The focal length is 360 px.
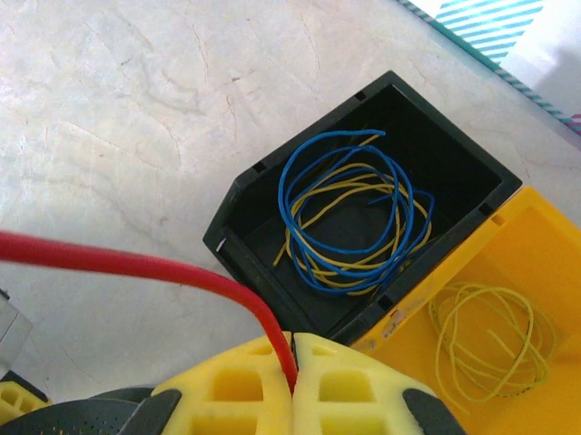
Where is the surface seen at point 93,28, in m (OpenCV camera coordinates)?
(-0.205, -0.202, 0.374)

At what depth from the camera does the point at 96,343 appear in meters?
0.265

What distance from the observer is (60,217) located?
11.82 inches

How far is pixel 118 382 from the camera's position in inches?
10.08

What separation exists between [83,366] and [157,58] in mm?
291

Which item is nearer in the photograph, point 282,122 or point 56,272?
point 56,272

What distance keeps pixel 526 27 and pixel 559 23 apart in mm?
26

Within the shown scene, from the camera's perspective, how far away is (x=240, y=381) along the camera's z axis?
7.2 cm

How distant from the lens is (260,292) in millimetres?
245

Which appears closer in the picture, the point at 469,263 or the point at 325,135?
the point at 325,135

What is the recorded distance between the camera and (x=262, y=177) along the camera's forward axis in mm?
229

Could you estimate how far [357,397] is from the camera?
0.237 feet

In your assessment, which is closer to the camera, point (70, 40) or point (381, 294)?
point (381, 294)

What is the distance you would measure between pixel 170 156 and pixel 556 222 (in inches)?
11.70

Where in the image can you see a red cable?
[136, 265]

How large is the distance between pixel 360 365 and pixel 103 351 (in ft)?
0.831

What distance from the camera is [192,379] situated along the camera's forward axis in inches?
2.68

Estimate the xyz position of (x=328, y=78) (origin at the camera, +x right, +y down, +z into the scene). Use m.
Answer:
(0.042, -0.140, 0.353)

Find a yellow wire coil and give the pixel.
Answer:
(490,339)
